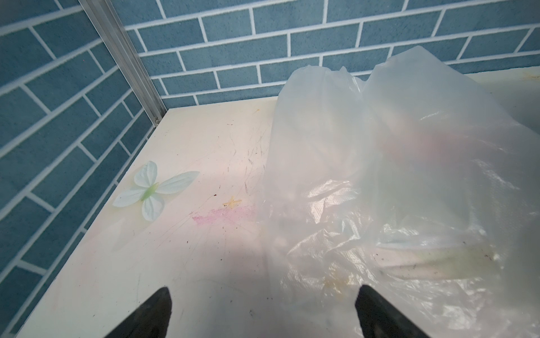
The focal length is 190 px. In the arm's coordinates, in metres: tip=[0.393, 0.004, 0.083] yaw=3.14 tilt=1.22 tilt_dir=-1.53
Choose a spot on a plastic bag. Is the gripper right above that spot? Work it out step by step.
Plastic bag: pixel (443, 227)
Going straight down, the gripper lands at: (274, 317)
Gap right in the picture ≈ 0.158 m
Gap up in the picture ≈ 0.061 m
Picture right, in the arm's axes = (cos(yaw), sin(yaw)) = (cos(3.14), sin(3.14)) = (-1.000, 0.002)
Picture up, in the arm's axes = (-sin(yaw), cos(yaw)) = (-0.002, -1.000)
Move = gap right × picture right + gap up × picture up = 0.158 × (-1.000, 0.002) + 0.061 × (-0.002, -1.000) = (-0.158, -0.061) m
Goal = tip + move = (0.393, 0.004) + (-0.158, -0.061) = (0.235, -0.057) m
Length of the move = √((-0.158)² + (-0.061)²) = 0.169 m
Lined up (within 0.02 m)? 0.169 ≥ 0.02, so no
